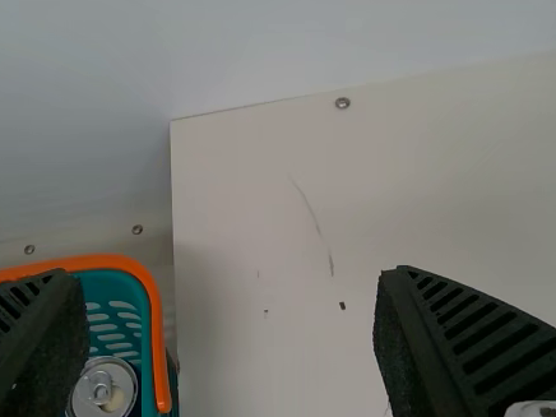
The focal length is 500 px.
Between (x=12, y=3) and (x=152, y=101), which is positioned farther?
(x=152, y=101)

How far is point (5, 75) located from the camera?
42.4 cm

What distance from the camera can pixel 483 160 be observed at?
43.0 cm

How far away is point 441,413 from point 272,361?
29.0 cm

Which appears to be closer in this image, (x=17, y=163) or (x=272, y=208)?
(x=272, y=208)

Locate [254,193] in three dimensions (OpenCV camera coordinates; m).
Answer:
(-0.021, -0.013, 0.437)

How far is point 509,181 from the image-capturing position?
16.37 inches

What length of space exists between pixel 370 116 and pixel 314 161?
72 millimetres

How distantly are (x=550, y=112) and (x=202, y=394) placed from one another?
381mm

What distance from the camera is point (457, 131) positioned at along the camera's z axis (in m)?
0.450

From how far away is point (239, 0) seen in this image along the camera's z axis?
0.401 meters

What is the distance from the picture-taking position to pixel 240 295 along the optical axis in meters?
0.385

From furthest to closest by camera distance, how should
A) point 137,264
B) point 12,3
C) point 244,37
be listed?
point 244,37, point 12,3, point 137,264

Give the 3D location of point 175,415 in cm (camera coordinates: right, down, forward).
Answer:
(-7.2, 14.5, 33.8)

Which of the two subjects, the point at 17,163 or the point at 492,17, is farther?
the point at 17,163

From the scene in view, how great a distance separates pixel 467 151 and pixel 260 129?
186 mm

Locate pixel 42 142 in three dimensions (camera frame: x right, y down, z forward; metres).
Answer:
(-0.235, -0.066, 0.491)

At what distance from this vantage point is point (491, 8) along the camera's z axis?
0.441 meters

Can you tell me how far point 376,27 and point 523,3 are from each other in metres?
0.128

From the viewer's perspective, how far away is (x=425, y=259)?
0.386 meters

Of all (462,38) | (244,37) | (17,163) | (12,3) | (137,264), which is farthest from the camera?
(17,163)

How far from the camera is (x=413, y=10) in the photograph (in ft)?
1.419

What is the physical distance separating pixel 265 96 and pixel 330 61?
69 mm
